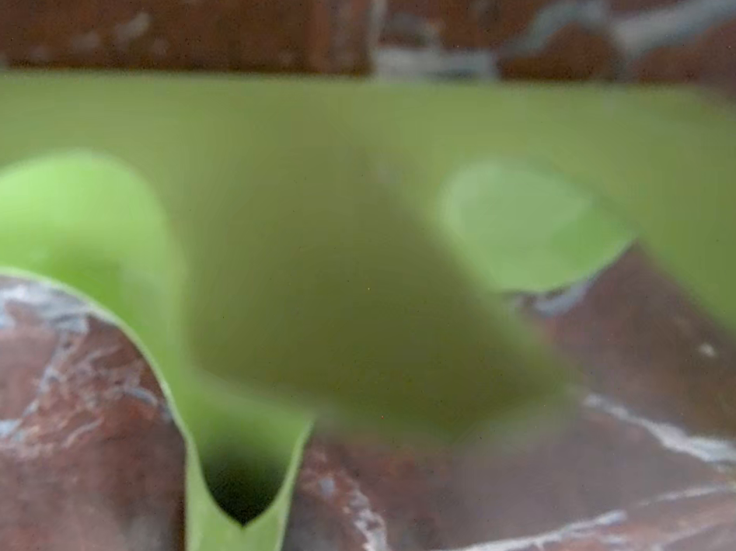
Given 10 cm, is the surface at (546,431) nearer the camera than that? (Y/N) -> Y
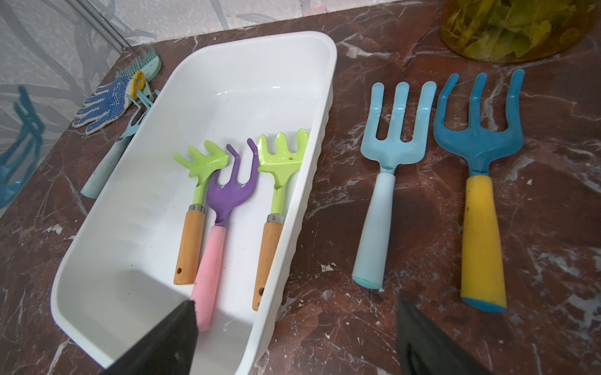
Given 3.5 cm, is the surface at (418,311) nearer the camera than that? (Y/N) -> N
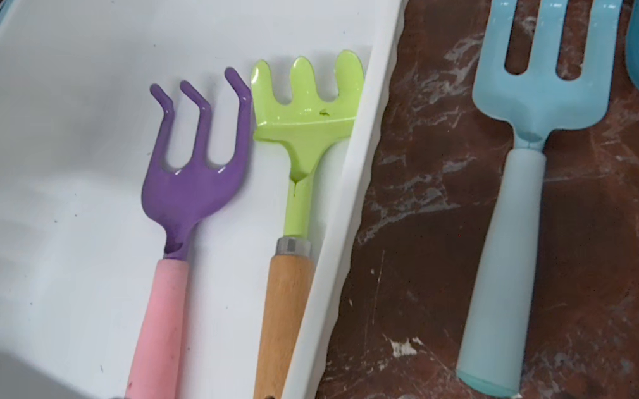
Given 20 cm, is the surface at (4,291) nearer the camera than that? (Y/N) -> N
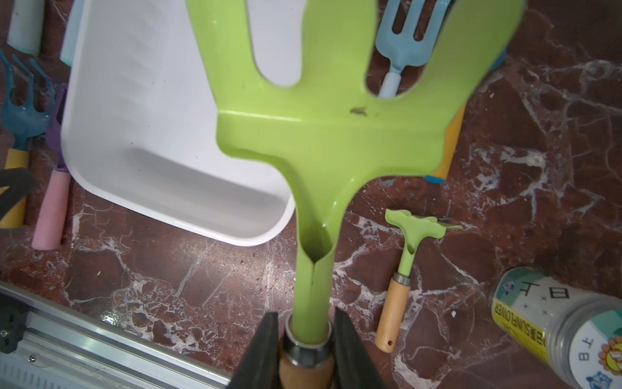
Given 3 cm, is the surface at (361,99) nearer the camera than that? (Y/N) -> N
